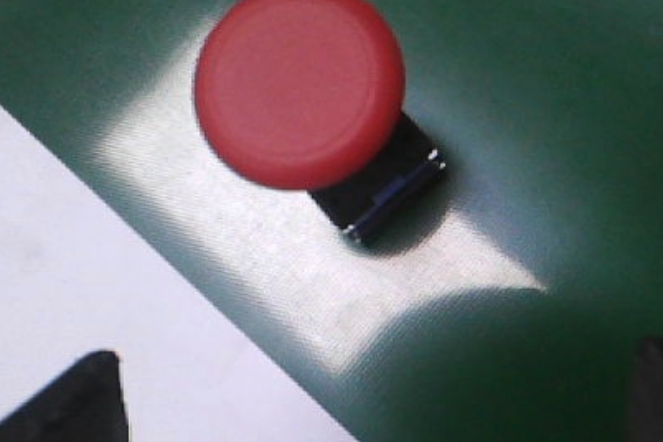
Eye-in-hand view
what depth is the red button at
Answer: 13.6 centimetres.
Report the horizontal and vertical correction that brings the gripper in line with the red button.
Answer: Left: 1.6 centimetres, up: 4.1 centimetres.
